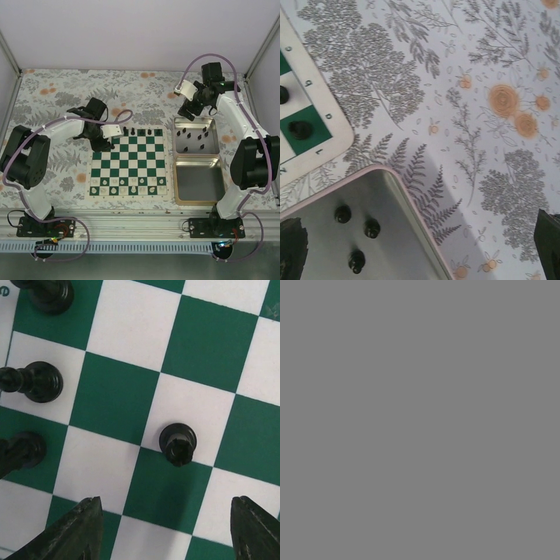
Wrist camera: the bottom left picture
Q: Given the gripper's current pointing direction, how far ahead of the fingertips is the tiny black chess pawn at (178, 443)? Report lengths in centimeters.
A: Approximately 1.4 cm
